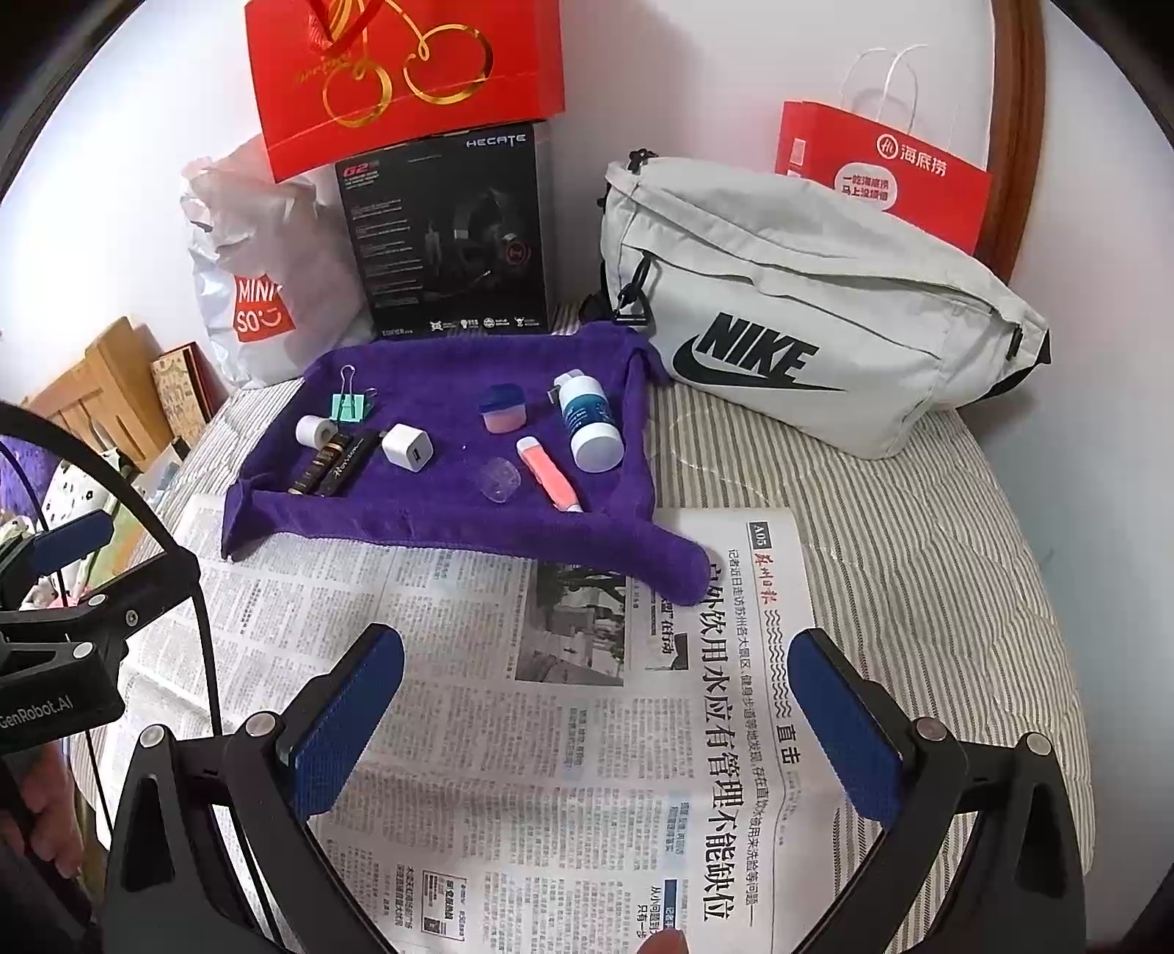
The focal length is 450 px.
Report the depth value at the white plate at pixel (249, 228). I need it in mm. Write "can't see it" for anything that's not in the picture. can't see it
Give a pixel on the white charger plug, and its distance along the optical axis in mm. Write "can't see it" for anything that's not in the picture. (407, 446), 312 mm
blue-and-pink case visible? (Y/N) Y
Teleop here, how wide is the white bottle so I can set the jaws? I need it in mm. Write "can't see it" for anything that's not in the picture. 33 mm
